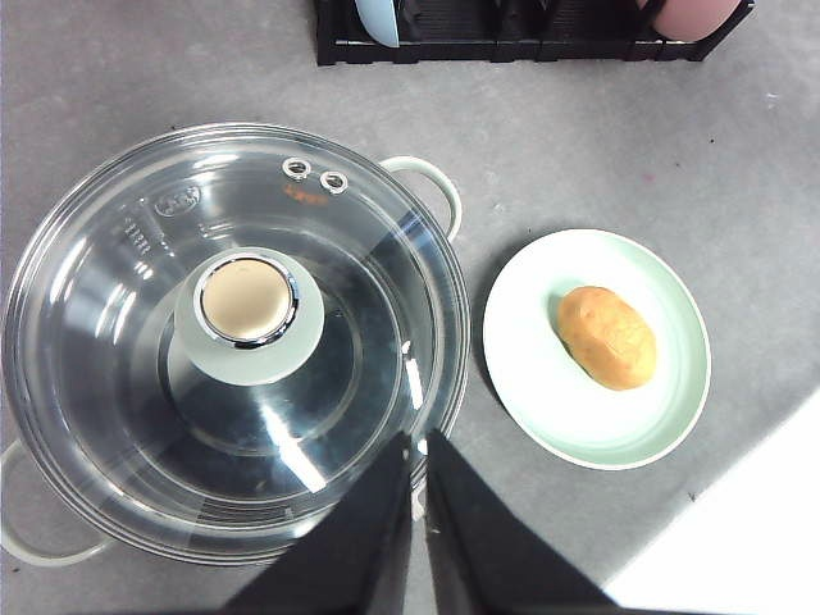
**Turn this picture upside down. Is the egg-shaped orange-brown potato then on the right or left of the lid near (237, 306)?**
Left

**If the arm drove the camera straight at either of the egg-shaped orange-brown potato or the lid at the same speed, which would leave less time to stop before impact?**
The lid

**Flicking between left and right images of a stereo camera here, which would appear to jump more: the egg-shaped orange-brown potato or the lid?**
The lid

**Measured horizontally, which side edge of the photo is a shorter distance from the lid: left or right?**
Left

